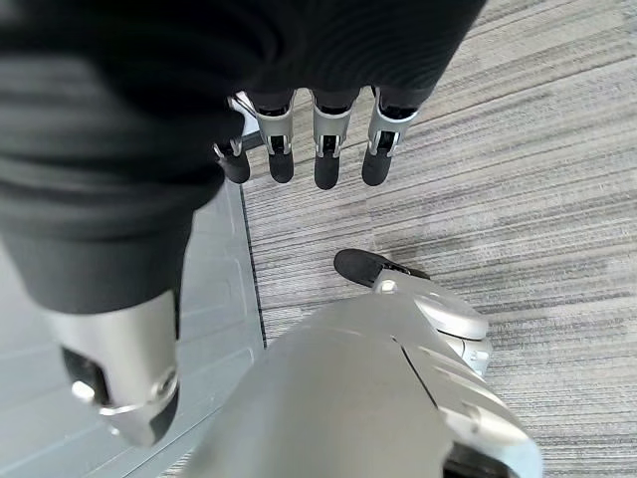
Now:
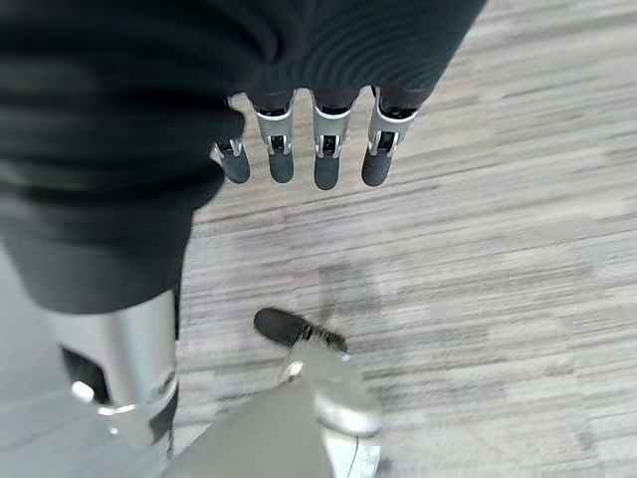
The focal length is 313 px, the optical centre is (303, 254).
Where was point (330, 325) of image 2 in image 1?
[413, 263]
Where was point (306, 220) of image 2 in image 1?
hidden
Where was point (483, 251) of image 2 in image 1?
[605, 169]
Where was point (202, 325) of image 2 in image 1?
[287, 266]
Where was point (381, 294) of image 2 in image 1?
[472, 227]
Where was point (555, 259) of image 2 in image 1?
out of view
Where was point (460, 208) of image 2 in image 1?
[575, 119]
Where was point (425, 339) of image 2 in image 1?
[525, 273]
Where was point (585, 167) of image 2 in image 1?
out of view
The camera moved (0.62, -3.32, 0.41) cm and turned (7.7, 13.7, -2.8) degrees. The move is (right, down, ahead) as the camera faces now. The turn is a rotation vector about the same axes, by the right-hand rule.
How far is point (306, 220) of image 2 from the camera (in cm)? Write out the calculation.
In image 1: hidden, so can't triangulate
Depth ≈ 64.2 cm
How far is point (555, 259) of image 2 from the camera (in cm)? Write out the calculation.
In image 1: out of view, so can't triangulate
Depth ≈ 56.2 cm
